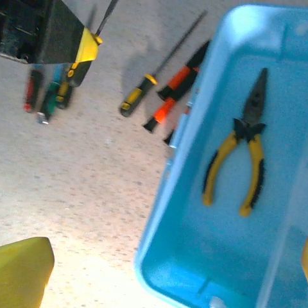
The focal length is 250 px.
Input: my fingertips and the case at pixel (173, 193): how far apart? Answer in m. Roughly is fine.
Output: Looks like 0.14 m.
